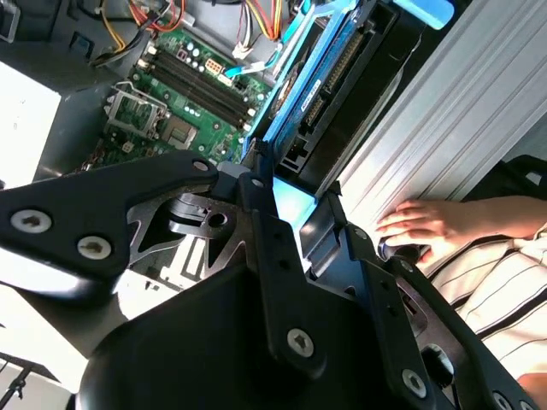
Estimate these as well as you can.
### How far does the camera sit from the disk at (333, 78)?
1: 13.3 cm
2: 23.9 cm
1

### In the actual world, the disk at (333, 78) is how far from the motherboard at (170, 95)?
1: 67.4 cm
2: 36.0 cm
2

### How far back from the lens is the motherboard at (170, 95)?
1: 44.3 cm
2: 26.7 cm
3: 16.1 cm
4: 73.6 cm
1

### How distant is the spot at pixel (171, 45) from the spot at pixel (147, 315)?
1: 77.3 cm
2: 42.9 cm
2

